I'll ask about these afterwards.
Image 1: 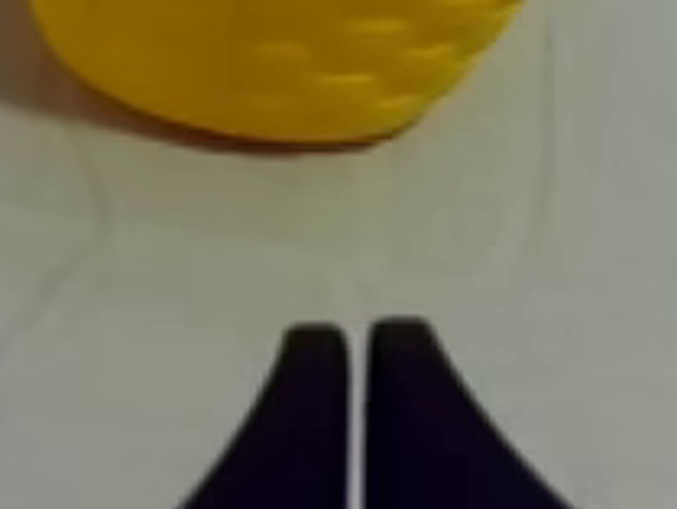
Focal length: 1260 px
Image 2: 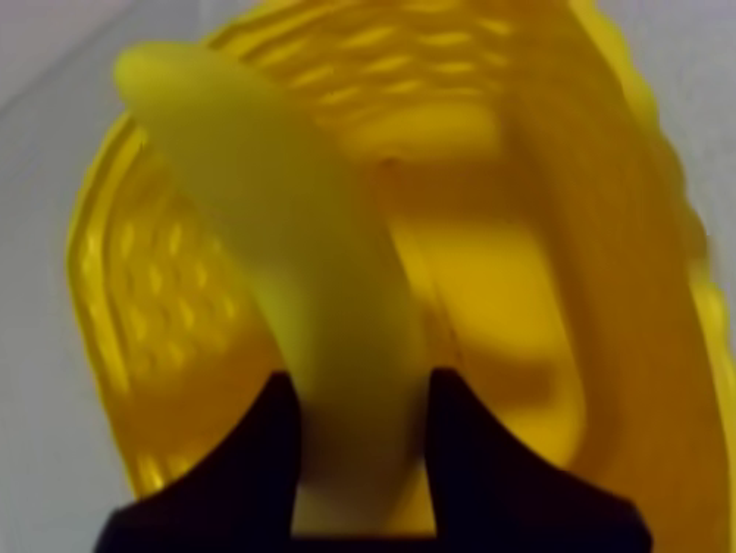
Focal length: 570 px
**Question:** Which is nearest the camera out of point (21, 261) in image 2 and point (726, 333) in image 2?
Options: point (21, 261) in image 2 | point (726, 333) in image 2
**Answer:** point (726, 333) in image 2

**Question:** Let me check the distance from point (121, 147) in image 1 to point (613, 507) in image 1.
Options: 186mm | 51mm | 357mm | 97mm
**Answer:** 186mm

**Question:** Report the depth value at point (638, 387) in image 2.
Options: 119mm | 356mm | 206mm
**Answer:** 206mm

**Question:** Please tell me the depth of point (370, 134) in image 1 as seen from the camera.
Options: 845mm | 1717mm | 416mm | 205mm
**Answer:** 416mm

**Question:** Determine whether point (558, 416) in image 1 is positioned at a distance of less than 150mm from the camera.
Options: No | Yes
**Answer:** No

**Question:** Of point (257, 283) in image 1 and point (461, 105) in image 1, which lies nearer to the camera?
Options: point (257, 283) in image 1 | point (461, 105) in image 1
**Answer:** point (257, 283) in image 1

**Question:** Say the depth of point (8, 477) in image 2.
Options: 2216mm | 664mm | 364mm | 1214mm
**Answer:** 364mm

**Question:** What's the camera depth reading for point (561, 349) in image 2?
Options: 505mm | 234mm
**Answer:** 234mm

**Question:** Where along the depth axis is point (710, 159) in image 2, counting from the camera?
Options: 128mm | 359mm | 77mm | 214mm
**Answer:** 214mm

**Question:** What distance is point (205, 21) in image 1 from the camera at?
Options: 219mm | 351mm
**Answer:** 351mm

